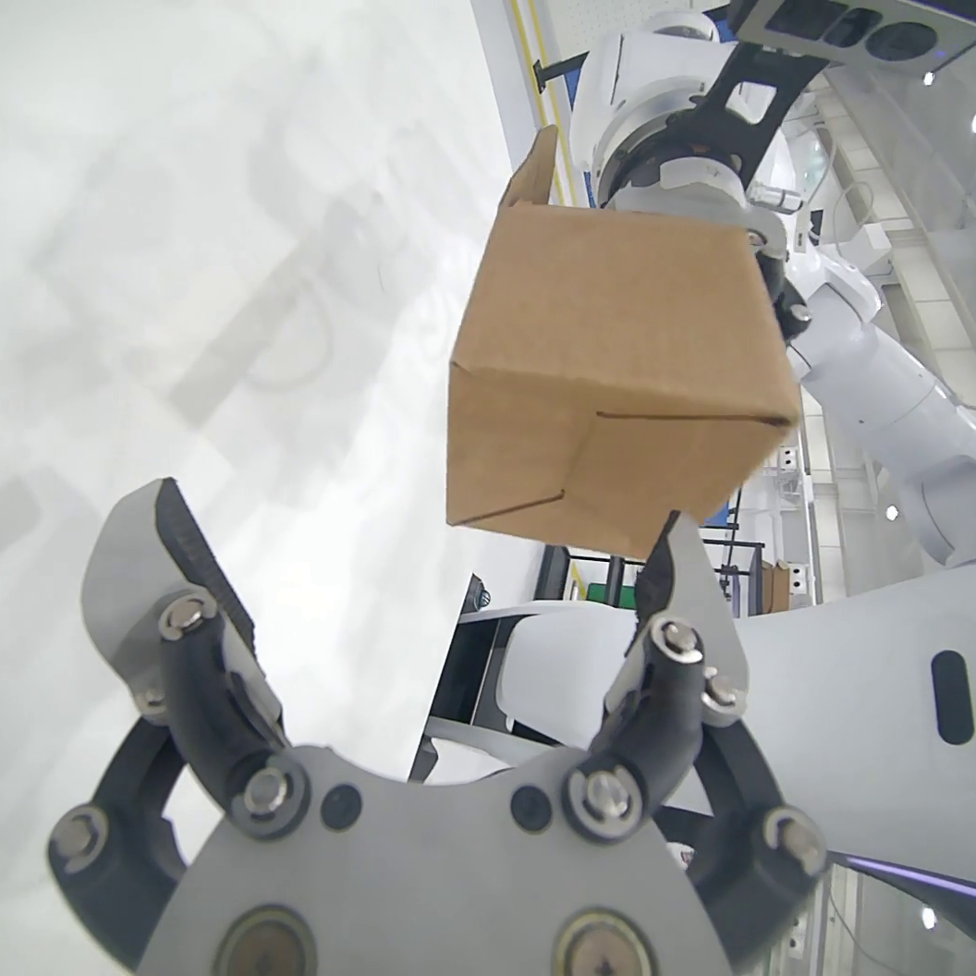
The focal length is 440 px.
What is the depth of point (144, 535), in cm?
8.9
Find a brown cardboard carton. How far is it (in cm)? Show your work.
Pixel: (621, 377)
Endpoints: (465, 313), (797, 418)
Span in the image = sqrt((797 - 465)^2 + (418 - 313)^2) = 348 px
Physical span ≈ 7.8 cm
Distance = focal length * physical span / span in the image = 440 * 7.8 / 348 = 9.9 cm
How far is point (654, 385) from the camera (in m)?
0.097
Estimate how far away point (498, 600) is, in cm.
208.1
